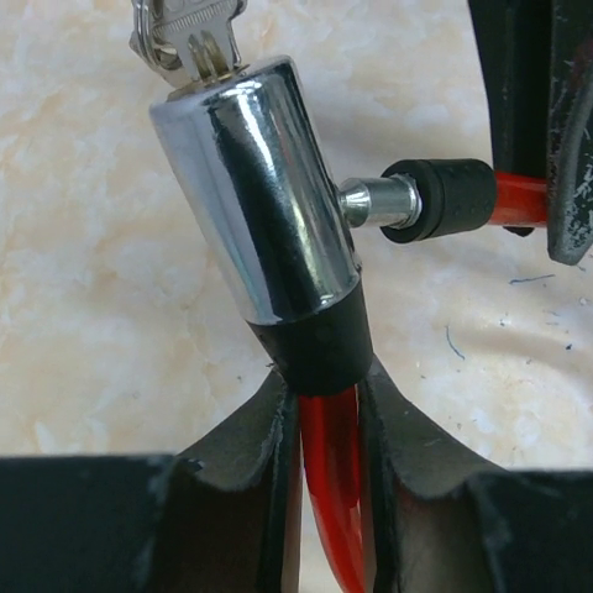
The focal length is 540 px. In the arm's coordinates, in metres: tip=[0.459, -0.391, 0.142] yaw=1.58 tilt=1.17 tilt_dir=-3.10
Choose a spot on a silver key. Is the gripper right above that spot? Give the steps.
Silver key: pixel (183, 42)
Going straight down, the gripper lands at: (332, 365)
Error right in the picture: about -0.018 m
Error up in the picture: about 0.039 m
Picture right, in the arm's axes = (cos(yaw), sin(yaw)) = (cos(1.58), sin(1.58)) = (-0.009, 1.000)
Picture up, in the arm's axes = (-sin(yaw), cos(yaw)) = (-1.000, -0.009)
Move = error right * picture right + error up * picture up = -0.018 * (-0.009, 1.000) + 0.039 * (-1.000, -0.009) = (-0.039, -0.018) m
Target = tip + move = (0.459, -0.391) + (-0.039, -0.018) = (0.420, -0.409) m
Length of the move = sqrt((-0.039)^2 + (-0.018)^2) = 0.043 m
Lined up (within 0.02 m)? 0.043 >= 0.02, so no
